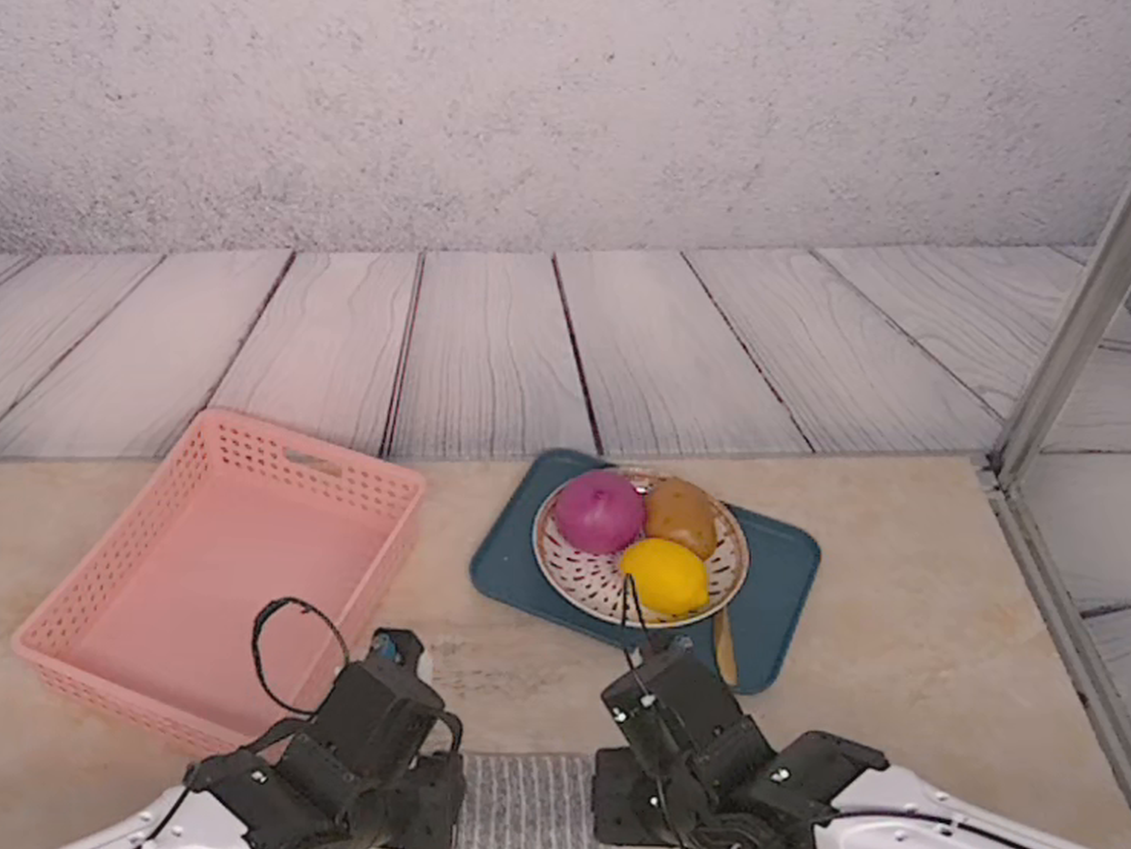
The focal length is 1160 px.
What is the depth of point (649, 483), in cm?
117.2
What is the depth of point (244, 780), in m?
0.632
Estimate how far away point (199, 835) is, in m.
0.578
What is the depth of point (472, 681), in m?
1.064
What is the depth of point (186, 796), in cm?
58.1
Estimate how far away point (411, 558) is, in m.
1.152
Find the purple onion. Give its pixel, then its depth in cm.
(595, 512), 110.9 cm
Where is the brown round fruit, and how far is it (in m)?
(672, 506), 1.125 m
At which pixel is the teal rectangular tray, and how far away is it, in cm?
(508, 564), 114.3 cm
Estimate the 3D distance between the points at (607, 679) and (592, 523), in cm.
15.1
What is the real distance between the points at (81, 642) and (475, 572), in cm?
37.9
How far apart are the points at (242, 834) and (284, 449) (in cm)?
63.3
